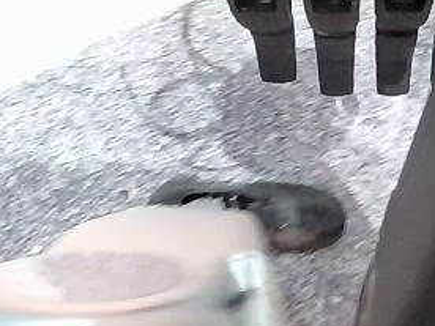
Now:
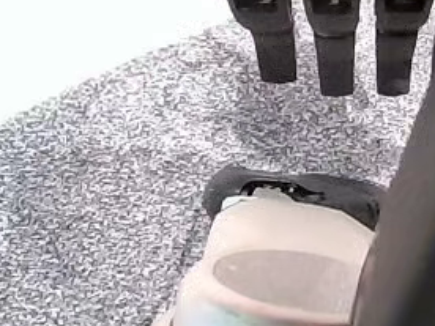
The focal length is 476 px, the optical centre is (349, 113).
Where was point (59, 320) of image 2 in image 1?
out of view
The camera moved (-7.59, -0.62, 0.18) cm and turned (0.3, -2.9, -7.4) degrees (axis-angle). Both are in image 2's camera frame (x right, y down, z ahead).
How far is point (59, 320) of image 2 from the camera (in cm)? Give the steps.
Match in image 1: out of view, so can't triangulate
Estimated depth ≈ 42.1 cm
